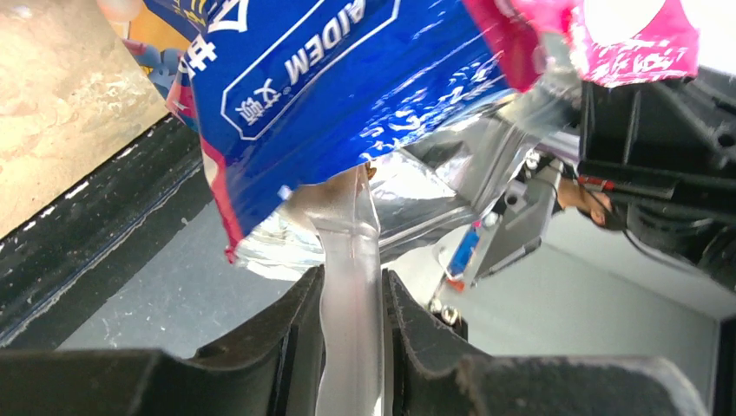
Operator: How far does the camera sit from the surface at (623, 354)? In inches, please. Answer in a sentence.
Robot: Along the camera's viewing axis, the surface at (623, 354) is 109.2 inches out.
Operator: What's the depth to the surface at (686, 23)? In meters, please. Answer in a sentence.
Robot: From where the picture was taken, the surface at (686, 23) is about 0.147 meters away.
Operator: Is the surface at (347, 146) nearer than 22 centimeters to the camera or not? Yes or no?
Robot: Yes.
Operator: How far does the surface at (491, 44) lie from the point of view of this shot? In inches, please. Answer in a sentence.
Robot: The surface at (491, 44) has a depth from the camera of 4.2 inches.
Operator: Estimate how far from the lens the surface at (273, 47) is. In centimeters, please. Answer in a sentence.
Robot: The surface at (273, 47) sits 12.0 centimeters from the camera.
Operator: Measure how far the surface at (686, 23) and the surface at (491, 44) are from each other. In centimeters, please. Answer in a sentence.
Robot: Going straight from the surface at (686, 23) to the surface at (491, 44) covers 10.3 centimeters.
